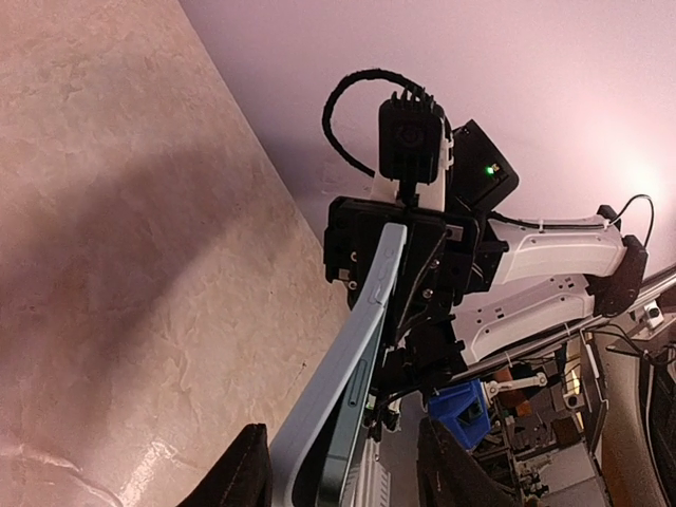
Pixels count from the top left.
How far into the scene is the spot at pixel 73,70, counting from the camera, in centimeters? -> The depth is 22.7 centimeters.
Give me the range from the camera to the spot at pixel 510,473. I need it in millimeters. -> 2761 millimeters or so.
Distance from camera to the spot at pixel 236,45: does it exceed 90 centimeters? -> no
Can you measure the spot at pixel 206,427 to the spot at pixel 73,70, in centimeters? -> Best guess: 30.1 centimeters.
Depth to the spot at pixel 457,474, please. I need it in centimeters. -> Somewhere near 6.5 centimeters.
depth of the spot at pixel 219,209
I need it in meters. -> I'd say 0.369 meters.
